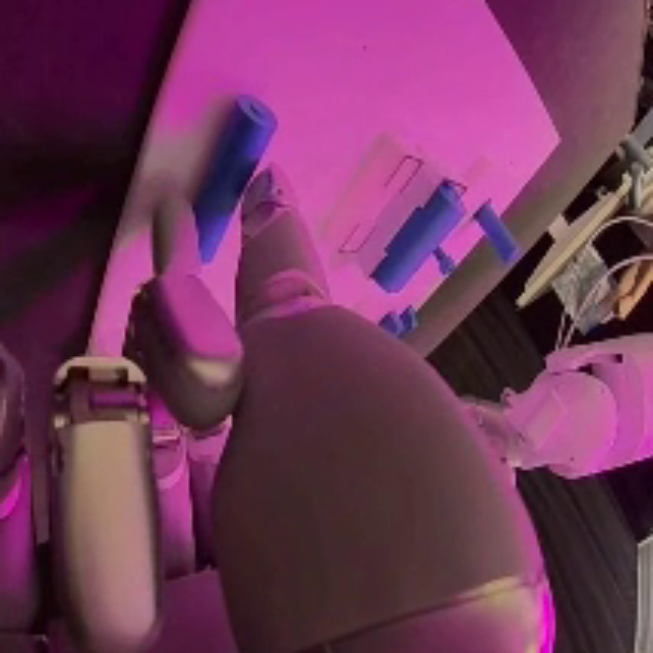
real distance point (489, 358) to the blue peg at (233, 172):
2.10m.
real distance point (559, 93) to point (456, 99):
0.16m.
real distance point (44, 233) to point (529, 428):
0.44m.
